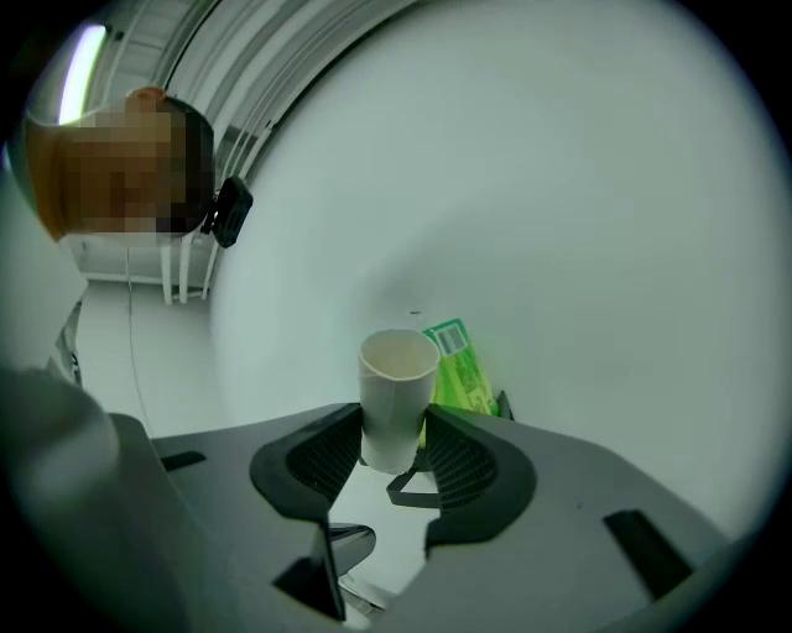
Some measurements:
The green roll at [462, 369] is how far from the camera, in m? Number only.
0.15
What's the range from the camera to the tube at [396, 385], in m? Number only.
0.09
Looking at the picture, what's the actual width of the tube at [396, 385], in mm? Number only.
40
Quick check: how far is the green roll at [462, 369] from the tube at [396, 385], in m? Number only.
0.08
